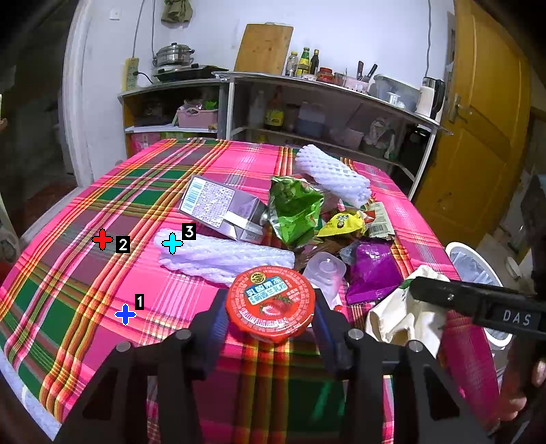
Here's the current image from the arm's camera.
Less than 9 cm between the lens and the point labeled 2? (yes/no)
No
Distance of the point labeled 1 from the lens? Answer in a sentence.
Seen from the camera, the point labeled 1 lies at a depth of 12.2 cm.
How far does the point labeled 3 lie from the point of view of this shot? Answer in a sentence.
The camera sees the point labeled 3 at a depth of 15.1 cm.
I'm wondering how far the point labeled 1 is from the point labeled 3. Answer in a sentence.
The straight-line distance between the point labeled 3 and the point labeled 1 is 6.9 cm.
